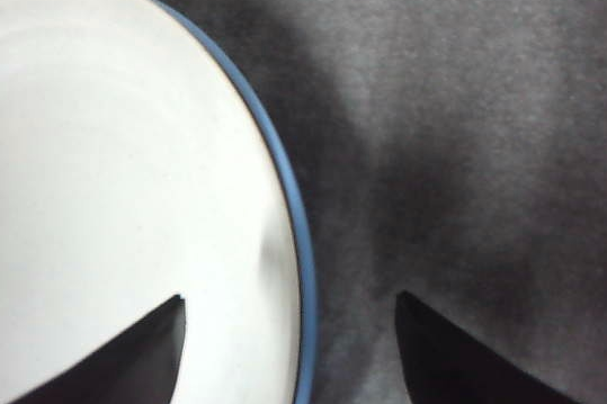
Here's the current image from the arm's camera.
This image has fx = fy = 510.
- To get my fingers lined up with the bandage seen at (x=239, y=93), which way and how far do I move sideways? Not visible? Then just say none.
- none
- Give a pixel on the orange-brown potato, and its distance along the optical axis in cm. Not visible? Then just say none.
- none
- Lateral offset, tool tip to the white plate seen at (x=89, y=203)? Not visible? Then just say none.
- left: 7.0 cm
